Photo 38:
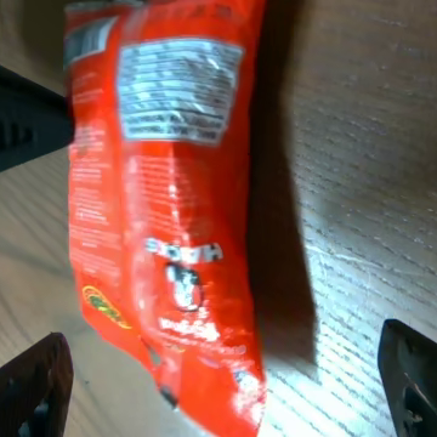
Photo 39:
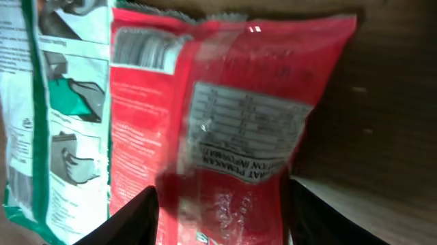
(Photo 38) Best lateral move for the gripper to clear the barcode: right.
